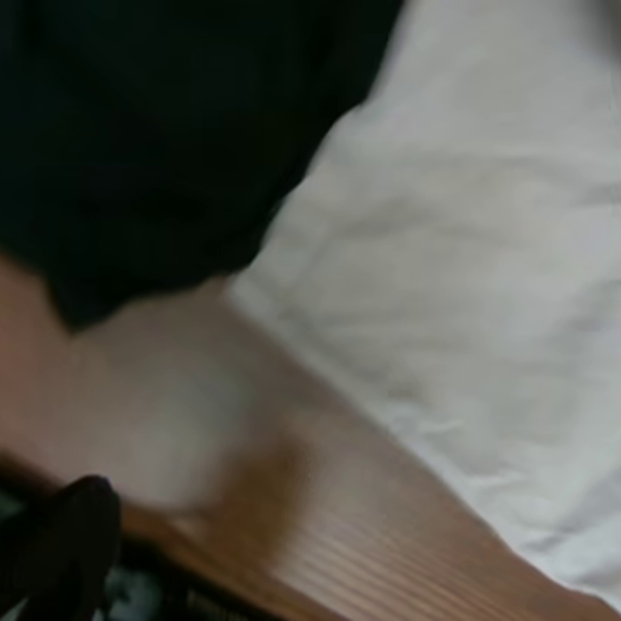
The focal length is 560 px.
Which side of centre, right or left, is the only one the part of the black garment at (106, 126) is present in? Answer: left
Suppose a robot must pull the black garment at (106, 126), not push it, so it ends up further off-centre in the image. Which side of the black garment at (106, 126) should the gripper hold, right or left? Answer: left
